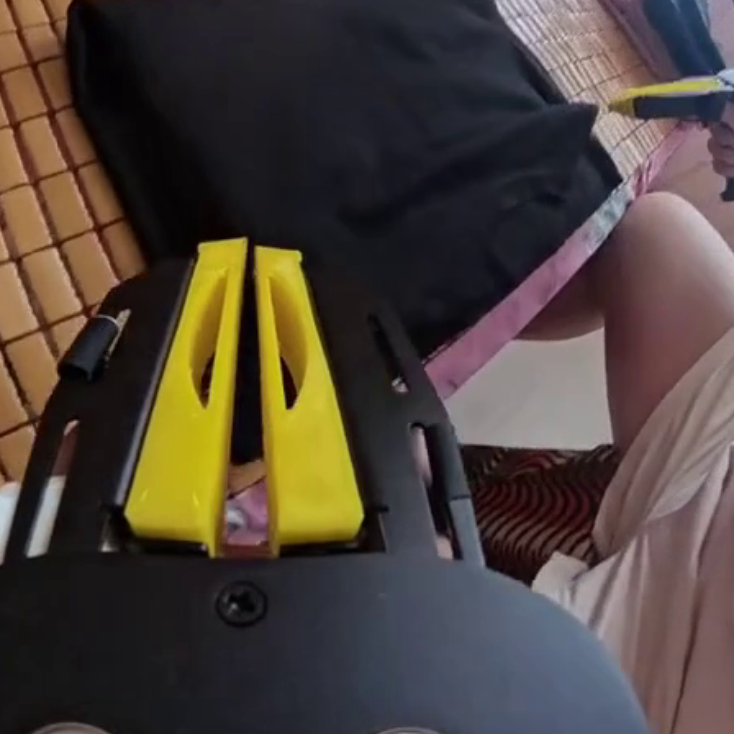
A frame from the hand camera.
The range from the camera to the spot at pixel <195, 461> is 2.8 in.
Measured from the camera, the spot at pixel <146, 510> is 2.5 in away.
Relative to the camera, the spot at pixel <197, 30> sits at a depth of 11.1 in.
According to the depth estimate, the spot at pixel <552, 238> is 17.9 in from the camera.
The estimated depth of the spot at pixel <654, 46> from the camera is 28.2 in.
